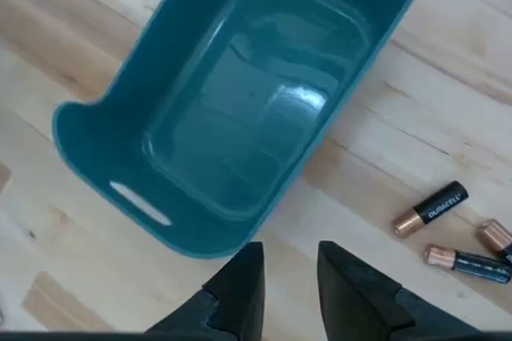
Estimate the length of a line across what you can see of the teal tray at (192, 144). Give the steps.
Physical span ≈ 13.5 cm
Opposite edges: (153, 17), (320, 138)
Span in the image = √((320 − 153)² + (138 − 17)²) = 206 px
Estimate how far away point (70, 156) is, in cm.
21.8
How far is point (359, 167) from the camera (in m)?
0.255
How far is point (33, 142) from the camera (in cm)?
31.9
